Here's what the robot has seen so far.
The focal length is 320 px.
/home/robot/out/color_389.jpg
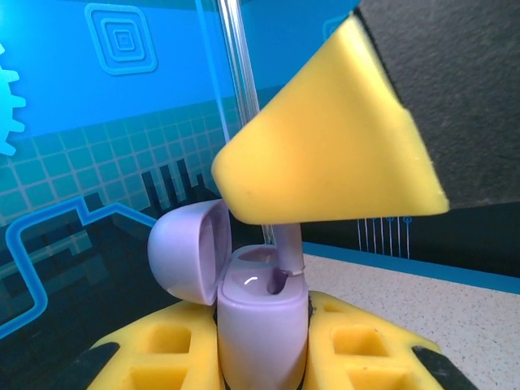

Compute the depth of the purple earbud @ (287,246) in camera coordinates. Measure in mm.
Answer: 70 millimetres.
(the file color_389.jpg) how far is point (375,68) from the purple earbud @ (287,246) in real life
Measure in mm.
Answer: 40 millimetres.
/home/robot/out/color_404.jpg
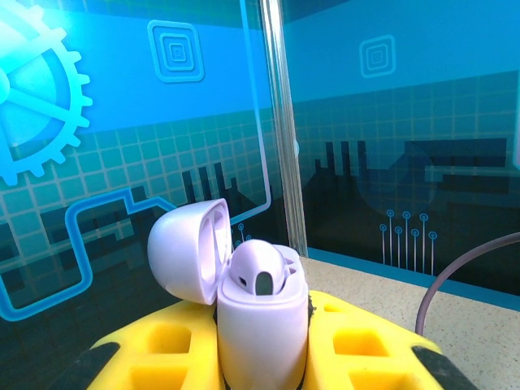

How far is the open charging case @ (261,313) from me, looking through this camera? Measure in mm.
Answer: 60 millimetres.
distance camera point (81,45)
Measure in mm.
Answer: 515 millimetres.
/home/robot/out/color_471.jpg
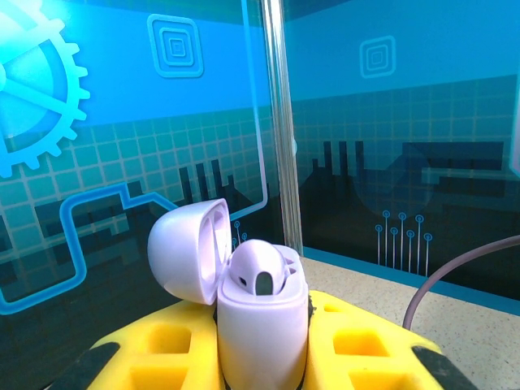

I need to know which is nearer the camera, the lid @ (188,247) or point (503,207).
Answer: The lid @ (188,247).
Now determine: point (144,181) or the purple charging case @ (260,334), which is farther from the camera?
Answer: Point (144,181).
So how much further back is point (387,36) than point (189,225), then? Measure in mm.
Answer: 562 millimetres.
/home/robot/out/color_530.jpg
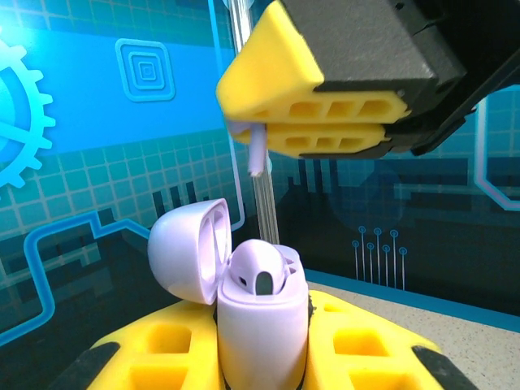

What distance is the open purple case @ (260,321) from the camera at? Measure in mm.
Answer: 60 millimetres.
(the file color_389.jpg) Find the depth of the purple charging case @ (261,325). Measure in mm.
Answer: 60 millimetres.
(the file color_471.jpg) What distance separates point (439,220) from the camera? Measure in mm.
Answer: 653 millimetres.
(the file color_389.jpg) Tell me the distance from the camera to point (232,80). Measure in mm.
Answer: 776 millimetres.
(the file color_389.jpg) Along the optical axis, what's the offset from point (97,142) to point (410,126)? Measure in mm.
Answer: -496 millimetres.
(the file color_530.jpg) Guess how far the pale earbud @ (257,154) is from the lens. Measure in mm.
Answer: 113 millimetres.
